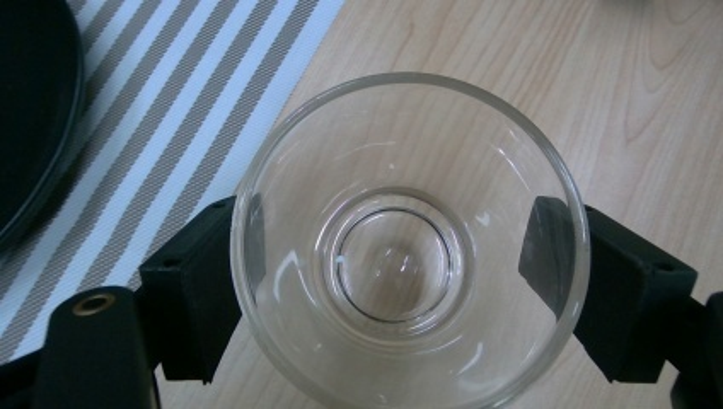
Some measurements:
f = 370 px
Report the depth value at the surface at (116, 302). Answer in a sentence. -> From the viewpoint of this photo, the surface at (116, 302) is 6.3 centimetres away.
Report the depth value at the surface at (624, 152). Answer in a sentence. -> From the viewpoint of this photo, the surface at (624, 152) is 18.4 centimetres away.
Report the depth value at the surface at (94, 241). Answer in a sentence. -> From the viewpoint of this photo, the surface at (94, 241) is 19.3 centimetres away.
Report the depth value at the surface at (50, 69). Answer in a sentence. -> From the viewpoint of this photo, the surface at (50, 69) is 20.1 centimetres away.
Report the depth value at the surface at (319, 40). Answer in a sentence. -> From the viewpoint of this photo, the surface at (319, 40) is 21.0 centimetres away.
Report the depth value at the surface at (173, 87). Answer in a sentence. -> From the viewpoint of this photo, the surface at (173, 87) is 21.0 centimetres away.
